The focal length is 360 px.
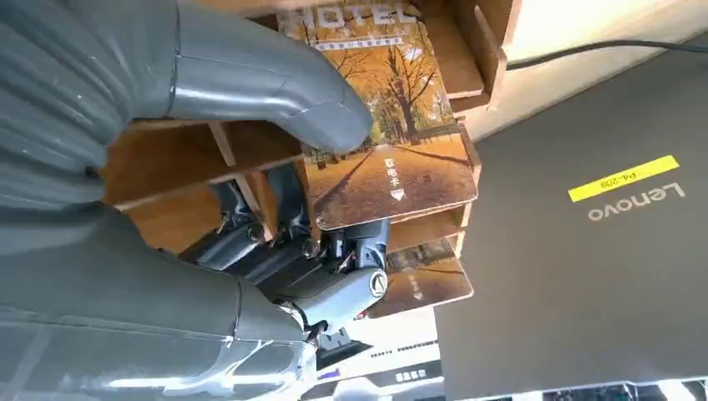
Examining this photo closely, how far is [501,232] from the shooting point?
0.323m

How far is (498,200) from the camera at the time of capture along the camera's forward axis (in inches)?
13.38

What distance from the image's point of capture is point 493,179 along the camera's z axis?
13.87 inches

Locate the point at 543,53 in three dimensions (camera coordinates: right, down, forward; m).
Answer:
(0.130, -0.102, 0.246)

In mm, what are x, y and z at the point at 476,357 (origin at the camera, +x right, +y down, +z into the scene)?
(97, 124, 286)

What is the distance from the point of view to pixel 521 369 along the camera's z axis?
0.265 m

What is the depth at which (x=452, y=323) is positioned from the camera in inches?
12.22

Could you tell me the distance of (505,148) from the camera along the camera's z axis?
1.180 feet

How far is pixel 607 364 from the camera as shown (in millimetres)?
236

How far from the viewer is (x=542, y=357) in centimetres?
26.0

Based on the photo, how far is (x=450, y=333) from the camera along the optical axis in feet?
1.009
